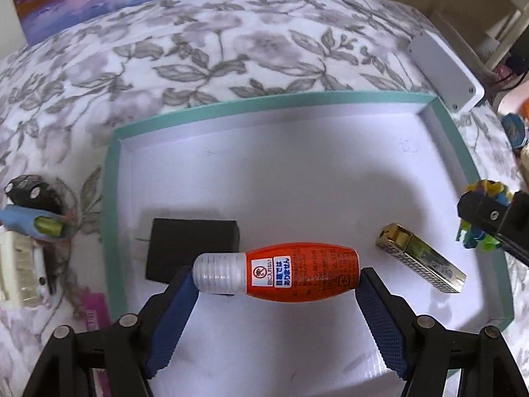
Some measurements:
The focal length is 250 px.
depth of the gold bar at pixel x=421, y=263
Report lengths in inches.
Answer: about 5.9 inches
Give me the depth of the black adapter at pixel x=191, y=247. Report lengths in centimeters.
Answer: about 13.3 centimeters
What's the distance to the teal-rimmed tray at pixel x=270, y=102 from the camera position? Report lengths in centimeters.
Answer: about 17.8 centimeters
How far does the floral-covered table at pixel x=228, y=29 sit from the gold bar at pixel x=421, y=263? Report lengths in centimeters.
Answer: about 30.0 centimeters
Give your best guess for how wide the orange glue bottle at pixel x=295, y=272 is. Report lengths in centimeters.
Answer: about 2.6 centimeters
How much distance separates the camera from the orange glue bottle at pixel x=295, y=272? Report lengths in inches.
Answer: about 4.1 inches
